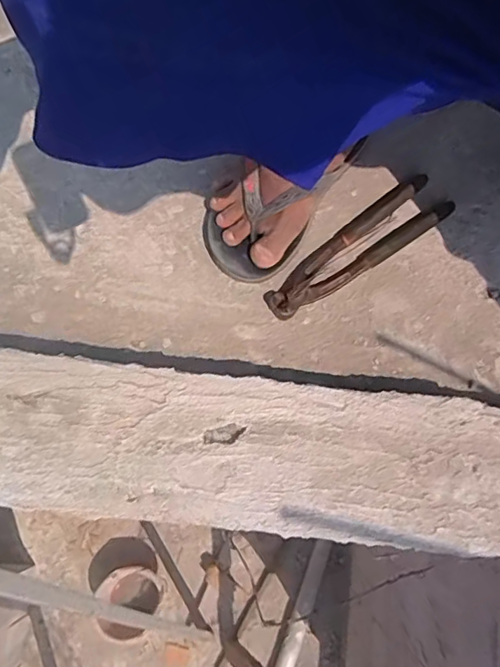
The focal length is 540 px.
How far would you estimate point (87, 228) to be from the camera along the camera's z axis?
58.7 cm

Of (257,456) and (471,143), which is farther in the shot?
(471,143)

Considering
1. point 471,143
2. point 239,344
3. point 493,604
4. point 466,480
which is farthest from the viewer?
point 493,604

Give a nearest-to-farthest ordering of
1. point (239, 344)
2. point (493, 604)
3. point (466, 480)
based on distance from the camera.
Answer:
1. point (466, 480)
2. point (239, 344)
3. point (493, 604)

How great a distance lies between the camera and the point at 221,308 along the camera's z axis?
0.563 metres

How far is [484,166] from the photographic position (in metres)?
0.608

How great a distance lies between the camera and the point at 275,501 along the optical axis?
46.3 centimetres

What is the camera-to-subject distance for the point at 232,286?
0.568 m

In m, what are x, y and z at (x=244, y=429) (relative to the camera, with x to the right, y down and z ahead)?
(-0.004, 0.084, 0.480)

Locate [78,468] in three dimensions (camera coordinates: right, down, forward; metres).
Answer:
(-0.148, 0.116, 0.471)

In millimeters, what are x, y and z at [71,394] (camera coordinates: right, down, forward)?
(-160, 54, 486)

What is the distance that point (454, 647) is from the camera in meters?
1.193

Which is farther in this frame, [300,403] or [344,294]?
[344,294]

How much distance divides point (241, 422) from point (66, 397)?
0.519 feet

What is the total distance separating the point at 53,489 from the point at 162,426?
0.104 m

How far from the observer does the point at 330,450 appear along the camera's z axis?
472 mm

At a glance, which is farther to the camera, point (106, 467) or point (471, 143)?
point (471, 143)

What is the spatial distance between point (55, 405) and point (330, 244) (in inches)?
12.45

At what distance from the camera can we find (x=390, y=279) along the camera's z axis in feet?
1.871

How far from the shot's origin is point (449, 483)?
0.465m

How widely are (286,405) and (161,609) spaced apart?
7.911 ft

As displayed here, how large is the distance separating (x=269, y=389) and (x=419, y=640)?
4.279 feet
